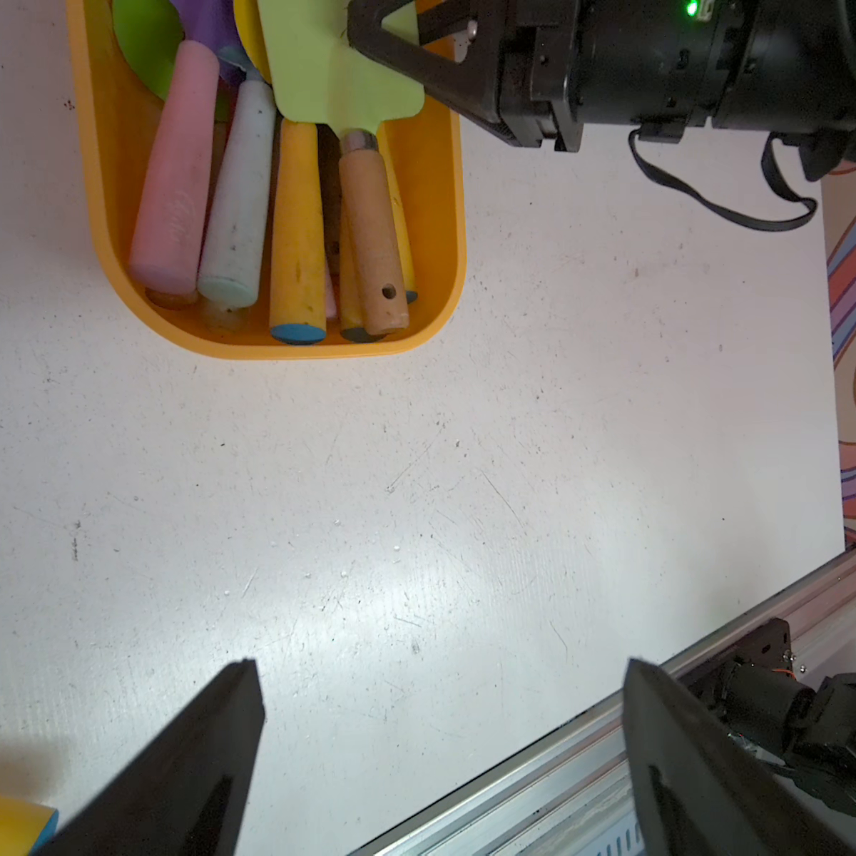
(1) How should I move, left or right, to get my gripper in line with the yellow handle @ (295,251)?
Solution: Left.
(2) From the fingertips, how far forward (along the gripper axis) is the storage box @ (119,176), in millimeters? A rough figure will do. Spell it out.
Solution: One hundred sixty-six millimetres.
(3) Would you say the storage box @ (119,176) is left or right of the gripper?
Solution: Left.
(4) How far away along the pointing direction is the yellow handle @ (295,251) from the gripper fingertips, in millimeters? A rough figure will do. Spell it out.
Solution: One hundred sixty-five millimetres.
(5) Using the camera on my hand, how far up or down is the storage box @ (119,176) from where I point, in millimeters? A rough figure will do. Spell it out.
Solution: Up: eighty-three millimetres.
